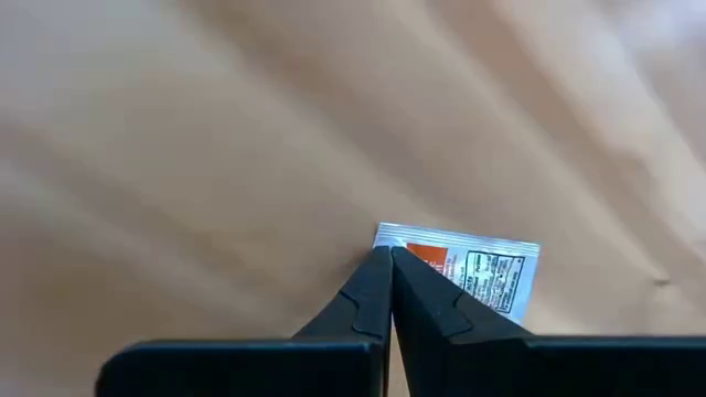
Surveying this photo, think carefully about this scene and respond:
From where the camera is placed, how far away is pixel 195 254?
0.288ft

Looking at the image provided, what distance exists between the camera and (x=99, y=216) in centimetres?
8.0

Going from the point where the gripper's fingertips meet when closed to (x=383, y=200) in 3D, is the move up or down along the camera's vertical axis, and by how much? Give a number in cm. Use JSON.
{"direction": "up", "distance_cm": 1.8}

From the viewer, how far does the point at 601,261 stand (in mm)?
132

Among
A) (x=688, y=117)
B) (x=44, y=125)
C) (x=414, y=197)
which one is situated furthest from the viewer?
(x=688, y=117)

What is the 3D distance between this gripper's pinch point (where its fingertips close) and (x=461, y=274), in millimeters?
22

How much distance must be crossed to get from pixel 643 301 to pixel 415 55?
0.455 ft

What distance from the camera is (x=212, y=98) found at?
0.08 meters

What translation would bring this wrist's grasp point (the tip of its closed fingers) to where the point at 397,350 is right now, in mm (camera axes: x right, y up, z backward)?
(1, -29, -3)

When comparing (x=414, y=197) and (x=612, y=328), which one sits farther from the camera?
(x=612, y=328)

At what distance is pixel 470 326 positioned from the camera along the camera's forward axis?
2.37 inches

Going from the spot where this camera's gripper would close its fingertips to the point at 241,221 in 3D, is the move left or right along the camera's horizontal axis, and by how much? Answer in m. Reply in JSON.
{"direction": "left", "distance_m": 0.040}

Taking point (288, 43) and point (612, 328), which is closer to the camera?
point (288, 43)

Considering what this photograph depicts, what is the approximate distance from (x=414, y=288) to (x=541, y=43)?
0.08m

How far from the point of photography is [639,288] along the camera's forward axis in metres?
0.14

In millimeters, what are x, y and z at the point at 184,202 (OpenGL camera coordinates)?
(-42, -1, -84)

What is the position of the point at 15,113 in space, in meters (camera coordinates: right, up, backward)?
(-0.069, 0.017, -0.071)

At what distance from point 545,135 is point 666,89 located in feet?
0.17

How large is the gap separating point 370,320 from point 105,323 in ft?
0.22

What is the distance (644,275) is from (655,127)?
0.192ft

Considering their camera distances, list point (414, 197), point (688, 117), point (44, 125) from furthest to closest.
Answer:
point (688, 117) > point (414, 197) > point (44, 125)

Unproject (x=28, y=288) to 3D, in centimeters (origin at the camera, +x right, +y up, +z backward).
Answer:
(-7.4, -2.0, -7.9)

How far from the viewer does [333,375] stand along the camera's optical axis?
0.04 meters

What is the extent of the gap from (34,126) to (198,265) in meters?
0.04

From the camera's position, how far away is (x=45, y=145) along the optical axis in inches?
2.90

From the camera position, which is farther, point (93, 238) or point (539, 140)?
point (539, 140)

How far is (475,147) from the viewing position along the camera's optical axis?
105mm
